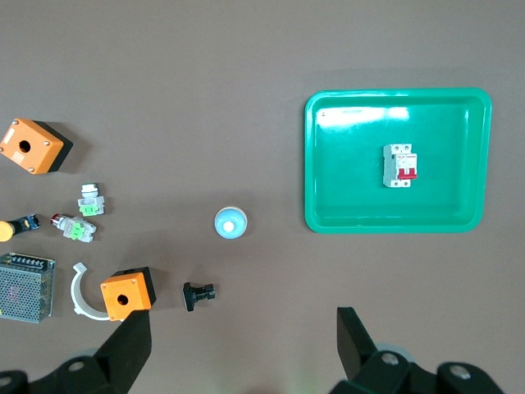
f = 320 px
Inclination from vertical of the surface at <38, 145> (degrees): 86°
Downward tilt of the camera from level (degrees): 81°
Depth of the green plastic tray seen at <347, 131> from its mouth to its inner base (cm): 2.9 cm
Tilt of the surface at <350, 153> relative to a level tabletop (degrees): 0°
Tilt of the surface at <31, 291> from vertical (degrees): 89°
